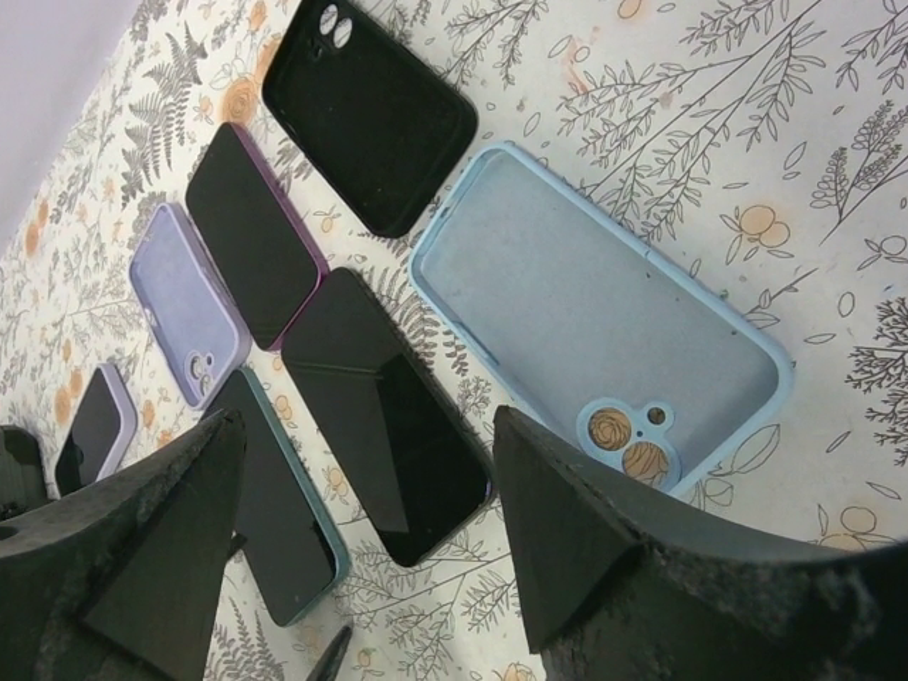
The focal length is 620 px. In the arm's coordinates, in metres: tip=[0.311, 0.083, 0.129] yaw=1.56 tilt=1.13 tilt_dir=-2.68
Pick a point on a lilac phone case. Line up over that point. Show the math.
Lilac phone case: pixel (199, 329)
Spot straight below the gripper: (583, 408)
Error right in the picture: about -0.272 m
Error up in the picture: about 0.047 m
Picture right, in the arm's axes = (cos(yaw), sin(yaw)) = (cos(1.56), sin(1.56)) = (0.011, 1.000)
Picture up, in the arm's axes = (-sin(yaw), cos(yaw)) = (-1.000, 0.011)
Move = error right * picture right + error up * picture up = -0.272 * (0.011, 1.000) + 0.047 * (-1.000, 0.011) = (-0.050, -0.271) m
Goal = tip + move = (0.311, 0.083) + (-0.050, -0.271) = (0.261, -0.188) m
Distance to move = sqrt((-0.050)^2 + (-0.271)^2) = 0.276 m
Already lined up (within 0.02 m)? 0.276 >= 0.02, so no
